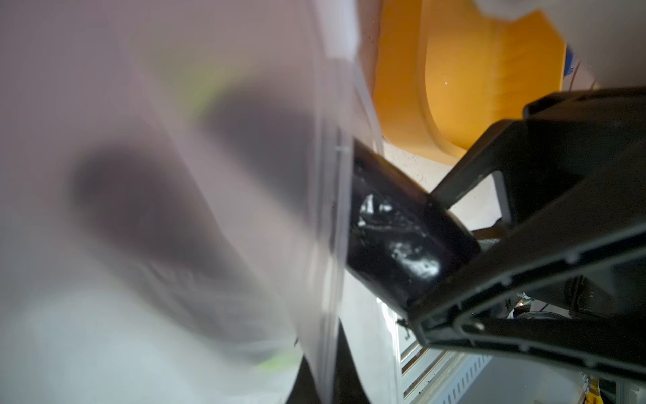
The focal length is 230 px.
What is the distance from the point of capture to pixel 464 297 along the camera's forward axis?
0.252ft

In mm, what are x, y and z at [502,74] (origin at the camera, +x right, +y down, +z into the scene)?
(246, -160, 311)

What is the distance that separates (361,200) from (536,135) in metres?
0.089

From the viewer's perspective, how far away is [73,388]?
0.125 m

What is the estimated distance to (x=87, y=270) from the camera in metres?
0.125

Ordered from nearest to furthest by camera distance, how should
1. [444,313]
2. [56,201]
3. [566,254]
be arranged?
[566,254] → [444,313] → [56,201]

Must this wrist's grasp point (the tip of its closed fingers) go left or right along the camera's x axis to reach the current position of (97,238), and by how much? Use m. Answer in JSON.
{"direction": "left", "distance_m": 0.127}

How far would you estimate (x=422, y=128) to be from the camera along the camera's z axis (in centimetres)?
18.4

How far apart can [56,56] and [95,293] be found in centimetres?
11.8

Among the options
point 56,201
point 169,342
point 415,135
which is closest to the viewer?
point 56,201

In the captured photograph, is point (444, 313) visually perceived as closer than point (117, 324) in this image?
Yes

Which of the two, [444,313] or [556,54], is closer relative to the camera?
[444,313]

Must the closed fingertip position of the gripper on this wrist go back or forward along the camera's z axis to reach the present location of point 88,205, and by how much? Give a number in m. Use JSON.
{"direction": "forward", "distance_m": 0.027}

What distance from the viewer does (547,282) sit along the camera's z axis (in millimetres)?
68

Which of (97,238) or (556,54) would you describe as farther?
(556,54)

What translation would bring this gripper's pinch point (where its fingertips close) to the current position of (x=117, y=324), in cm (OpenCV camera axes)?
(-12.1, 1.9, 3.7)

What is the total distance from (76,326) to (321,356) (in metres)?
0.148

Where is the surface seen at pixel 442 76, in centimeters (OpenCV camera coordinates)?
(14.1, -13.5, 26.8)

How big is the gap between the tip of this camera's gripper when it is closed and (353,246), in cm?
3.4

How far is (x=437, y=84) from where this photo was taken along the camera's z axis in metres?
0.265

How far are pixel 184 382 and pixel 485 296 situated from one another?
183 millimetres

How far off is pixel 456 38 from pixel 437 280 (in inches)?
12.11

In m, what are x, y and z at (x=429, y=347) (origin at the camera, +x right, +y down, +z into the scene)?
(0.044, 0.059, 0.095)

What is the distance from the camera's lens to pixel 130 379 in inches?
5.35

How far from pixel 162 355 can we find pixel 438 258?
6.77 inches

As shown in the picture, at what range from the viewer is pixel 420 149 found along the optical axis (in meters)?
0.211

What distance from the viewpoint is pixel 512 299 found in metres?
0.084
